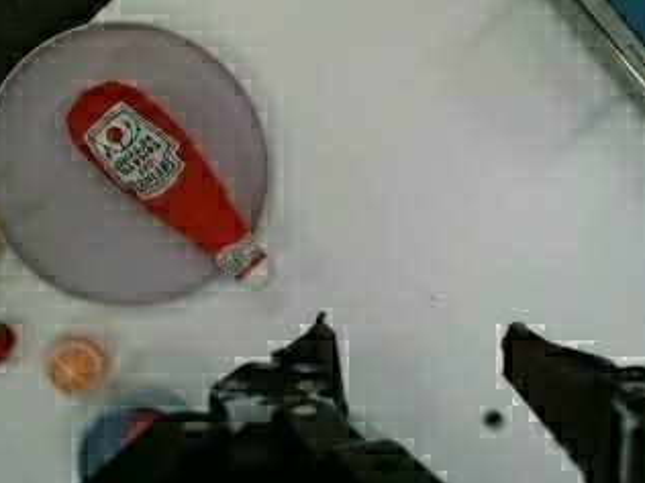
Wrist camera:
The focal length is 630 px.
In camera coordinates, the plate near (52, 233) has a depth of 0.545 m.
The distance from the camera to the ketchup near (166, 182) comes out to 0.514 m.
The estimated depth of the point at (535, 290) from the camera is 0.575 m.
The 3D distance between the ketchup near (166, 182) and the plate near (52, 233) comes to 0.119 m.
